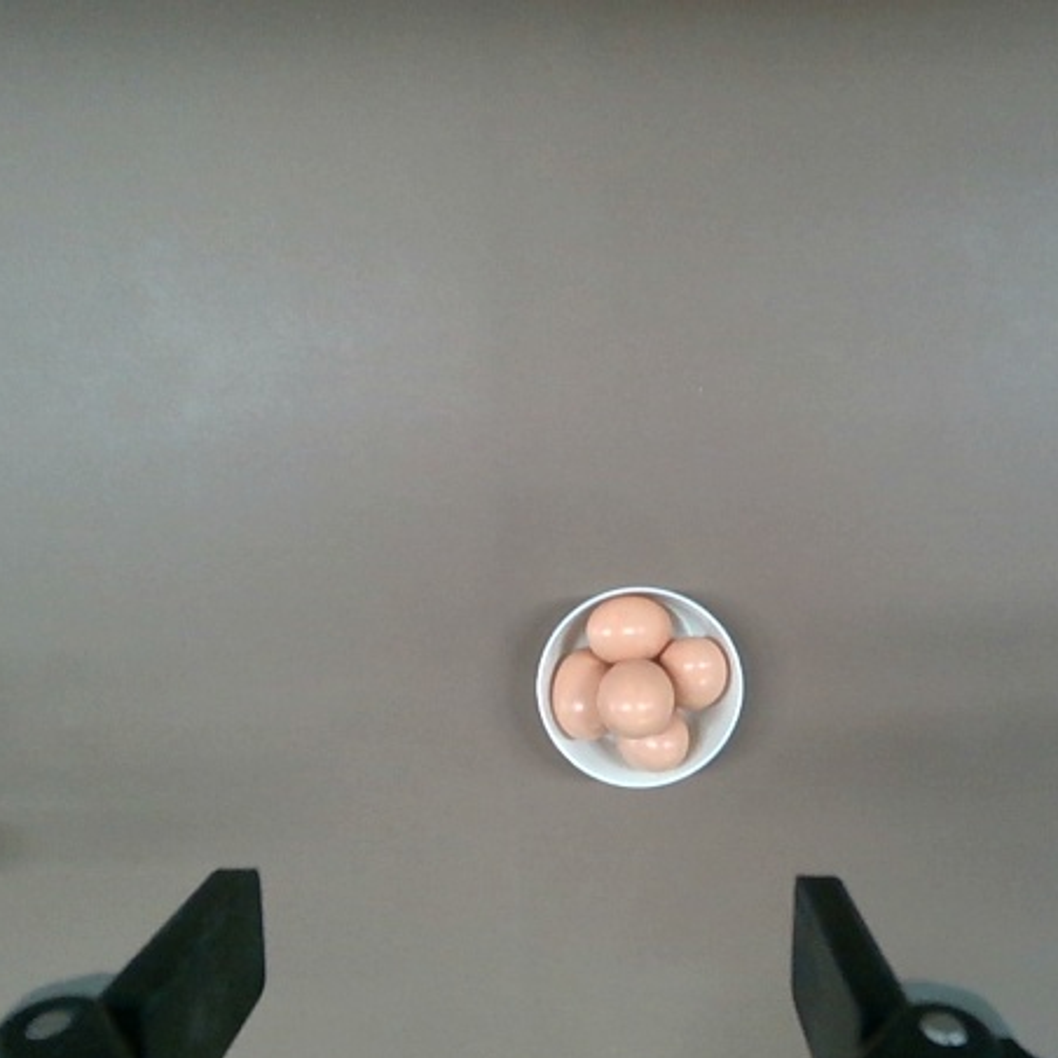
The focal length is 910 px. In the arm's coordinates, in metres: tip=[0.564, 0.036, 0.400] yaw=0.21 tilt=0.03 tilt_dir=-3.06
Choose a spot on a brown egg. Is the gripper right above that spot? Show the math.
Brown egg: at (628, 626)
Where the gripper would land: (590, 597)
Error right in the picture: about 0.021 m
Error up in the picture: about -0.016 m
Picture right, in the arm's axes = (cos(yaw), sin(yaw)) = (cos(0.21), sin(0.21)) = (0.978, 0.208)
Picture up, in the arm's axes = (-sin(yaw), cos(yaw)) = (-0.208, 0.978)
Move = error right * picture right + error up * picture up = 0.021 * (0.978, 0.208) + (-0.016) * (-0.208, 0.978) = (0.024, -0.011) m
Target = tip + move = (0.564, 0.036) + (0.024, -0.011) = (0.588, 0.025) m
Distance to move = sqrt(0.024^2 + (-0.011)^2) = 0.026 m
Lined up (within 0.02 m)? 0.026 >= 0.02, so no
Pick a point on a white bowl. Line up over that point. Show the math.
White bowl: at (712, 724)
Where the gripper would land: (590, 597)
Error right in the picture: about 0.070 m
Error up in the picture: about -0.076 m
Picture right, in the arm's axes = (cos(yaw), sin(yaw)) = (cos(0.21), sin(0.21)) = (0.978, 0.208)
Picture up, in the arm's axes = (-sin(yaw), cos(yaw)) = (-0.208, 0.978)
Move = error right * picture right + error up * picture up = 0.070 * (0.978, 0.208) + (-0.076) * (-0.208, 0.978) = (0.084, -0.060) m
Target = tip + move = (0.564, 0.036) + (0.084, -0.060) = (0.648, -0.024) m
Distance to move = sqrt(0.084^2 + (-0.060)^2) = 0.103 m
Already lined up (within 0.02 m)? 0.103 >= 0.02, so no
